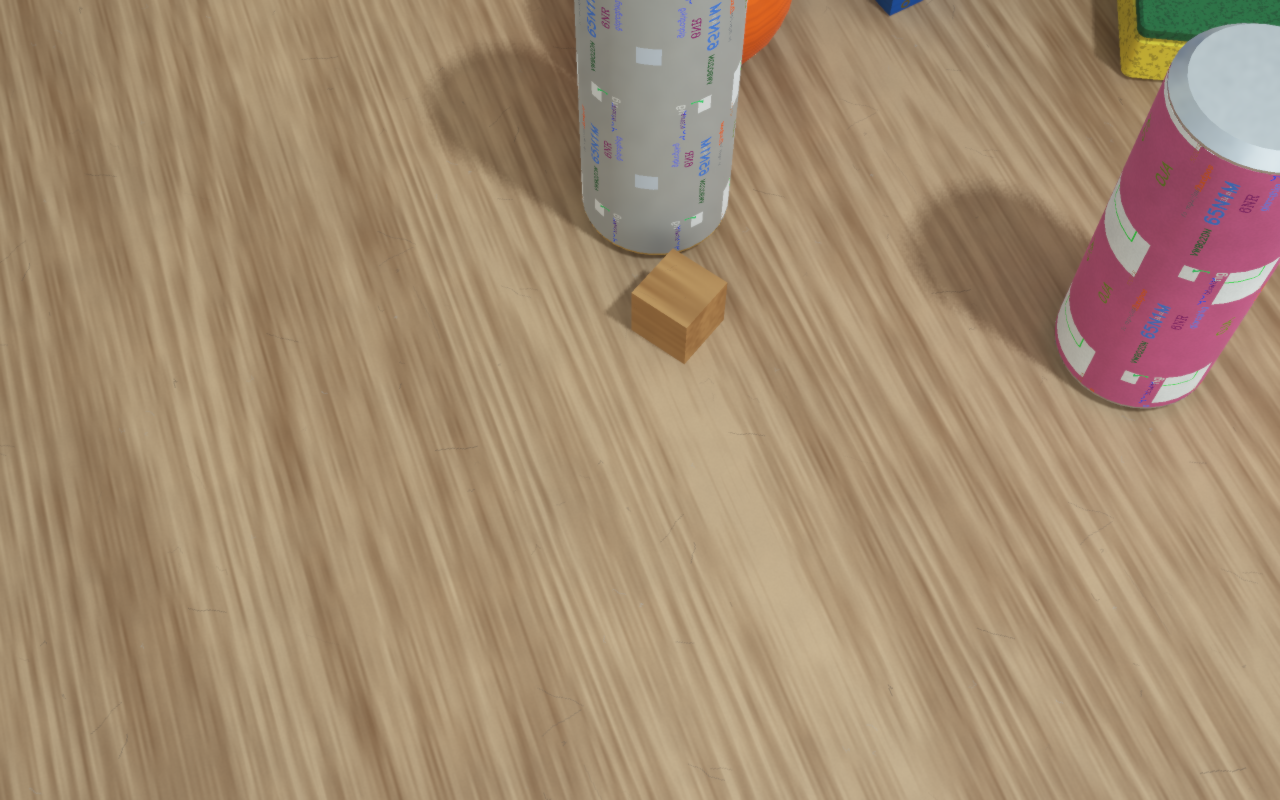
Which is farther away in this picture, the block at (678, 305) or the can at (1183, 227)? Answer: block
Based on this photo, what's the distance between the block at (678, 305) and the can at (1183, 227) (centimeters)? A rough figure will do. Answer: 16
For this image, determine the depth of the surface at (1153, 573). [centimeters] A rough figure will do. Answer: 48
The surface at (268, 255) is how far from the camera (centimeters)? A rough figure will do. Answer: 54
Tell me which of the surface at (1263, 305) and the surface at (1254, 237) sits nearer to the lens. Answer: surface at (1254, 237)
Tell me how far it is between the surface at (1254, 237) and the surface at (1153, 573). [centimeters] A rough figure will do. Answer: 12
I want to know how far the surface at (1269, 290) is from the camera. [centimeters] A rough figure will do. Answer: 54
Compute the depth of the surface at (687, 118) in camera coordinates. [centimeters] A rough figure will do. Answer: 47
